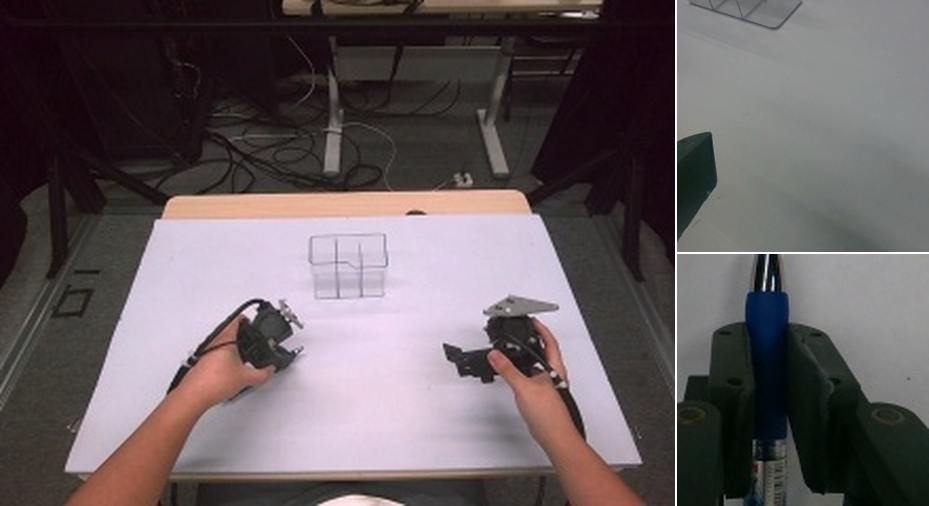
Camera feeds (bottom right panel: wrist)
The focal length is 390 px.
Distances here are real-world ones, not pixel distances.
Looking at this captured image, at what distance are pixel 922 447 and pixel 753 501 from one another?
0.045 metres

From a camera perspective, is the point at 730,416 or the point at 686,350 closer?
the point at 730,416

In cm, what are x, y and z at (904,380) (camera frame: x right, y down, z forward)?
(3.0, 0.0, 12.4)

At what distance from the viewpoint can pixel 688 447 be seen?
2.48 inches

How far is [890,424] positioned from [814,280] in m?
0.060

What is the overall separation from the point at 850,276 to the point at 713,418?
70 millimetres

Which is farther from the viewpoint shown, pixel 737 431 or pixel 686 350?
pixel 686 350

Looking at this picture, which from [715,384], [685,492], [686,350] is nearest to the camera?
[685,492]

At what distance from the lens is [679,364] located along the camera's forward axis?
11.6 centimetres

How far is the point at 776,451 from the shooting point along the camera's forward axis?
96mm

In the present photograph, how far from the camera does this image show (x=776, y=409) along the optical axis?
96mm

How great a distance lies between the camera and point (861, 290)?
0.397 feet

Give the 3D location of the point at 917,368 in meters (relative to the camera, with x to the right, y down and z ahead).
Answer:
(0.034, -0.004, 0.124)

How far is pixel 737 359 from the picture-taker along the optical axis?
8.5 centimetres

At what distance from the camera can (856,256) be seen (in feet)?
0.395

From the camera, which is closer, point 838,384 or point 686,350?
point 838,384

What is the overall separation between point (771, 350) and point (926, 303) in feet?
0.180

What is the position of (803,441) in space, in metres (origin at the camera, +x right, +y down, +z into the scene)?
(0.000, 0.013, 0.086)

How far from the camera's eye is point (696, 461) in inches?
2.37

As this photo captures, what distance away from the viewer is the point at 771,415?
95 millimetres

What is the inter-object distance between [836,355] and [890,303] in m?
0.044

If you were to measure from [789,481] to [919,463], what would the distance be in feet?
0.203

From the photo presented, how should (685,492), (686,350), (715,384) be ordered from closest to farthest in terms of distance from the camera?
(685,492), (715,384), (686,350)
